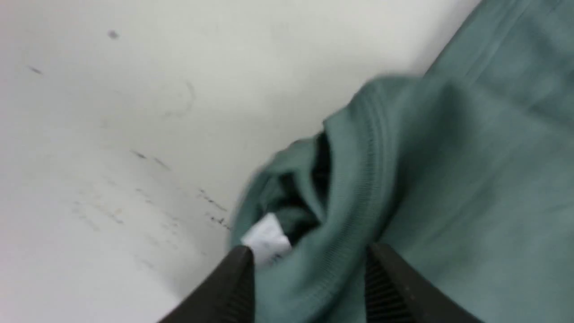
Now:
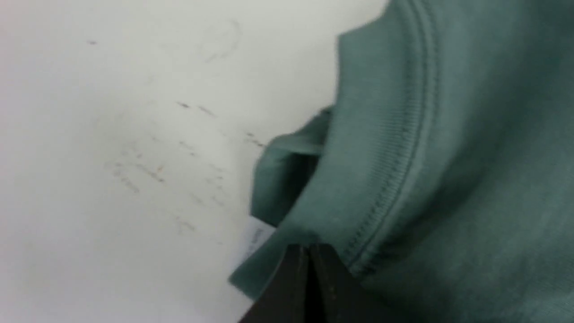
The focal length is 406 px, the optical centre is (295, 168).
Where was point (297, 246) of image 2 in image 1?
on the gripper
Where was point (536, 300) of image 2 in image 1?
out of view
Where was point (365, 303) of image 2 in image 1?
on the gripper
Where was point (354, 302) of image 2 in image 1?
on the gripper
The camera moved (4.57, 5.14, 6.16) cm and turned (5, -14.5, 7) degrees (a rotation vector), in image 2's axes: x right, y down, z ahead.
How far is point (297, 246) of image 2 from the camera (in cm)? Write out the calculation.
Match in image 1: it moves with the camera, so can't triangulate
Depth ≈ 11.2 cm
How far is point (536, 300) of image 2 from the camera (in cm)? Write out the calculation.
Match in image 1: out of view, so can't triangulate
Depth ≈ 9.6 cm
